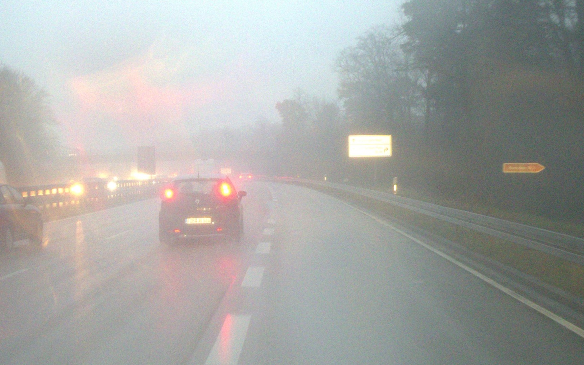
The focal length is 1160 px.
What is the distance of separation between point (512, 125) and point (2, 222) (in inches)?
1045

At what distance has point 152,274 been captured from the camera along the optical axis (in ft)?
72.6

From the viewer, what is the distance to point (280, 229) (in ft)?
74.1

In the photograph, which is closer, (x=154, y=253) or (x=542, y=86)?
(x=154, y=253)

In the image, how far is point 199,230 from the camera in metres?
22.3

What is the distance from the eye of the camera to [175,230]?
73.3 feet

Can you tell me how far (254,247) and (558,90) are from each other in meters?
23.2

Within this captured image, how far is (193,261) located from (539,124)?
23.6 m

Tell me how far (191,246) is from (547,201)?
76.7ft

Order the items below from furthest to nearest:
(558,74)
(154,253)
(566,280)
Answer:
(558,74), (154,253), (566,280)

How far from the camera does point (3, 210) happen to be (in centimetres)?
2036

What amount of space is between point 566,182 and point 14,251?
2697cm

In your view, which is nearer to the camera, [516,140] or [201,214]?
[201,214]

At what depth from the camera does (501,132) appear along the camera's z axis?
43.1 metres

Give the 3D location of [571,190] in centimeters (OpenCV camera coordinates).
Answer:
(1026, 29, 4261)

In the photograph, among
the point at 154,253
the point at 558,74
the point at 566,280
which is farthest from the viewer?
the point at 558,74

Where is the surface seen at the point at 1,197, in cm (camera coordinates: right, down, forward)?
(-507, 27, 2019)

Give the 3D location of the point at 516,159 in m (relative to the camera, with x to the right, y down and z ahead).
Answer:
(8.35, -0.85, 43.07)

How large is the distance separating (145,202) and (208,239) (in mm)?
1385

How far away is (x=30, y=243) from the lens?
20.3 metres

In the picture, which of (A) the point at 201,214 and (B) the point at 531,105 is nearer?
(A) the point at 201,214

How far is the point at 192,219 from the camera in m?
22.4

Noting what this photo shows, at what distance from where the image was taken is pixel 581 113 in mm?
42474
